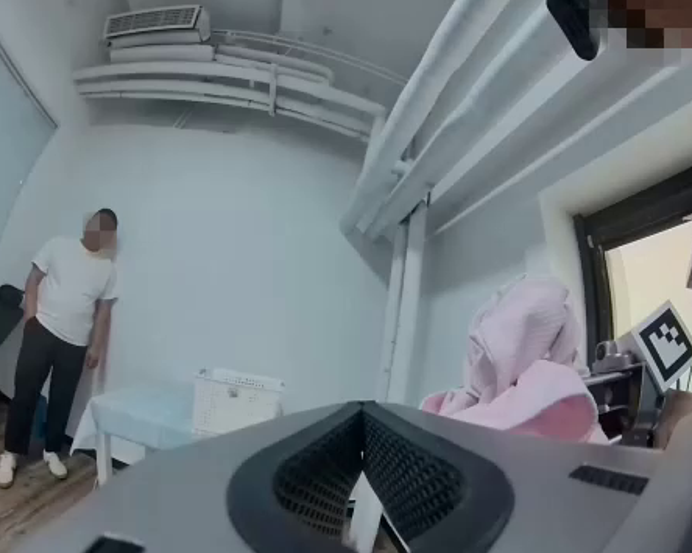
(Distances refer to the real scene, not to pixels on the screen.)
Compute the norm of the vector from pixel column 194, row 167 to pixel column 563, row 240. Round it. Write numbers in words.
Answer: Two hundred sixteen centimetres.
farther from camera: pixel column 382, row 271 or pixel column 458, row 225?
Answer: Pixel column 382, row 271.
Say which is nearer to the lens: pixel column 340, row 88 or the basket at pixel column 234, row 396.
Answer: The basket at pixel column 234, row 396.
